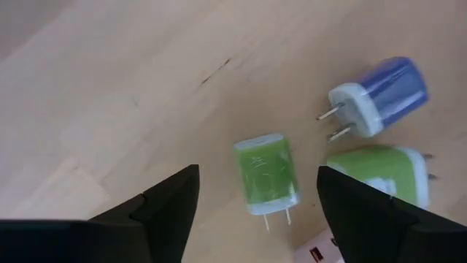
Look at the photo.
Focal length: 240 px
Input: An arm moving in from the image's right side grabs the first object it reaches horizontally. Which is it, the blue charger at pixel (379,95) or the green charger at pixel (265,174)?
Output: The blue charger
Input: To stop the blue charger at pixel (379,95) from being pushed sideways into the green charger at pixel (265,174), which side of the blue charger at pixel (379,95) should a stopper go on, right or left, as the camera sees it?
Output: Left
